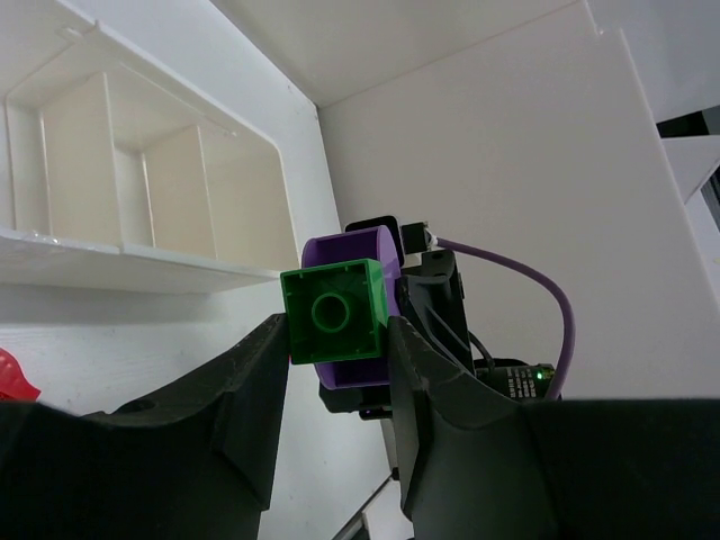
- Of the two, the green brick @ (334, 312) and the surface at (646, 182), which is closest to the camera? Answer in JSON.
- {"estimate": "green brick @ (334, 312)"}
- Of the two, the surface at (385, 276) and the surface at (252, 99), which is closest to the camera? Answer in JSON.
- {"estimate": "surface at (385, 276)"}
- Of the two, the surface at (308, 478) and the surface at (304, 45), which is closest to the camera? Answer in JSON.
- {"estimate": "surface at (308, 478)"}
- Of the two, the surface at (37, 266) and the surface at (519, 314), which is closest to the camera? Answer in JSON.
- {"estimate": "surface at (37, 266)"}
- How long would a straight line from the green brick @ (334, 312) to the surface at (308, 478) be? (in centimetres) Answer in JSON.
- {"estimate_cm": 42.1}
